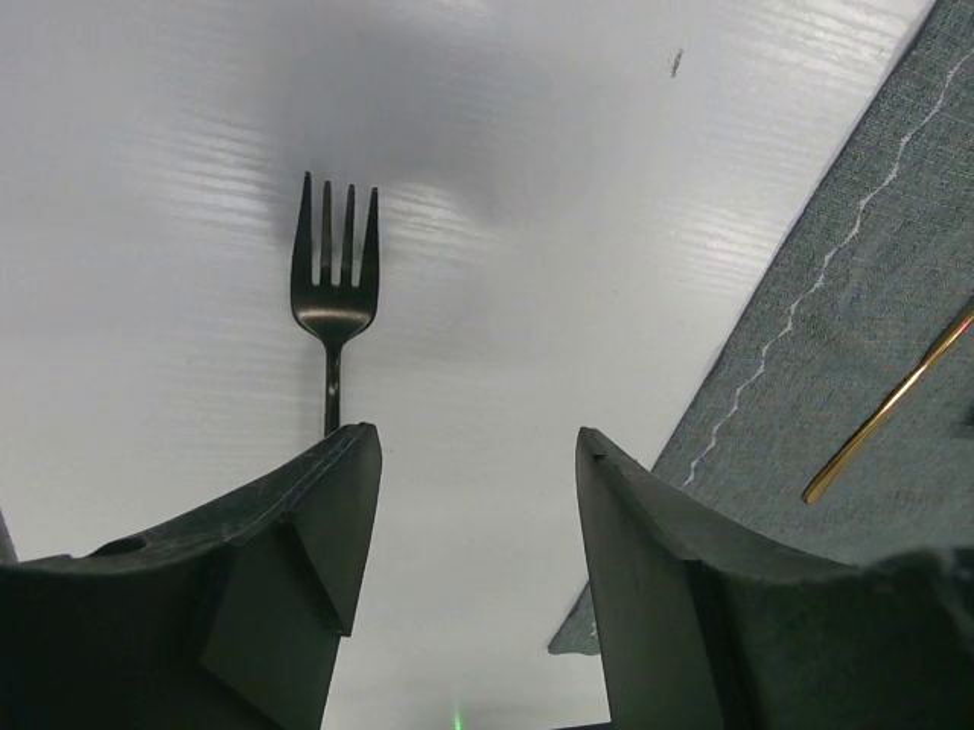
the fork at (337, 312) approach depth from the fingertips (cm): 5.2
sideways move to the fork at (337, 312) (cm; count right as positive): -4.6
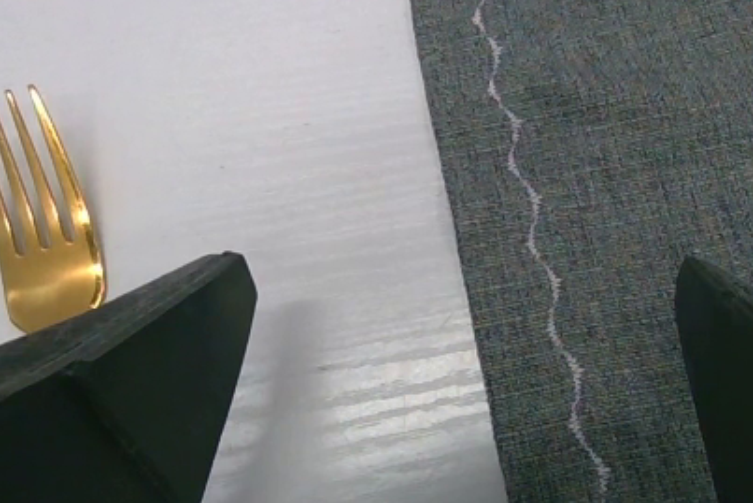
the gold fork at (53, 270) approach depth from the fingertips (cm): 1.2
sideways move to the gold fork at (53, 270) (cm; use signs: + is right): -9.9
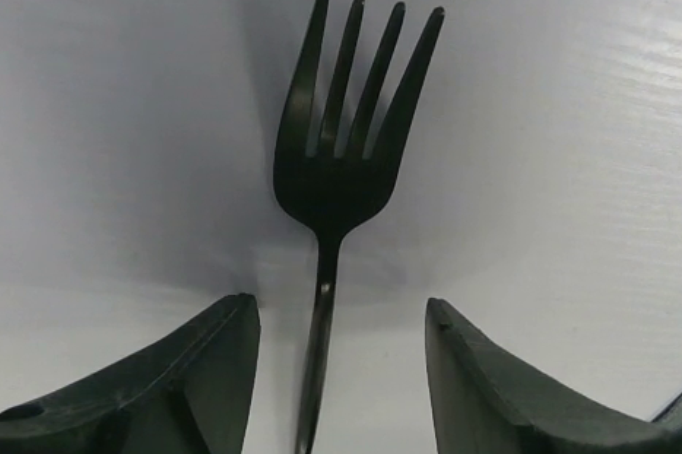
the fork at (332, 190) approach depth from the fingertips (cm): 0.6
